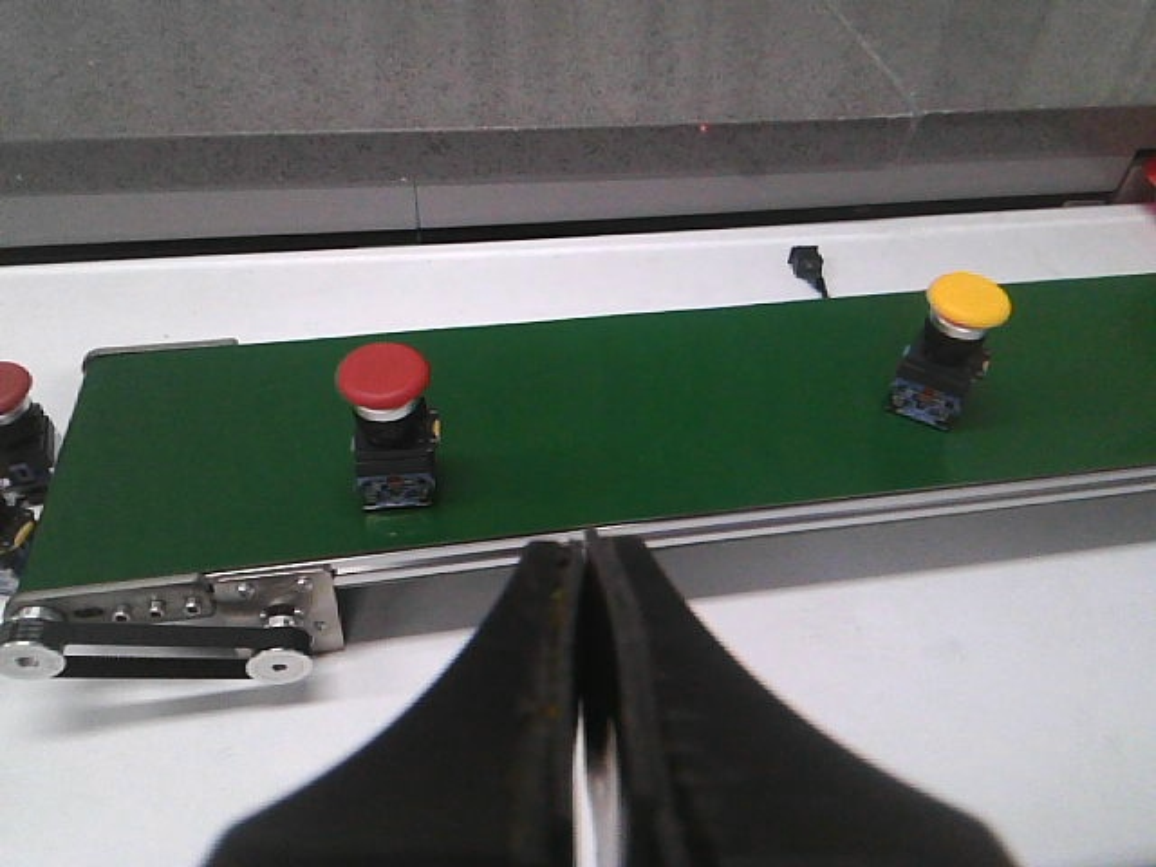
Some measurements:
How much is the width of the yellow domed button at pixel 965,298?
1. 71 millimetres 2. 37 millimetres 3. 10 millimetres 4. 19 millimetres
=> 2.
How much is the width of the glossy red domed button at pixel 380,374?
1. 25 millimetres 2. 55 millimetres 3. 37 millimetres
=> 3.
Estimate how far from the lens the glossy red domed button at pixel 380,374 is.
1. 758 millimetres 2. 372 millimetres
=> 2.
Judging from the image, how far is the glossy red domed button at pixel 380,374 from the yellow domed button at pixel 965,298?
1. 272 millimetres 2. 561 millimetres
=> 1.
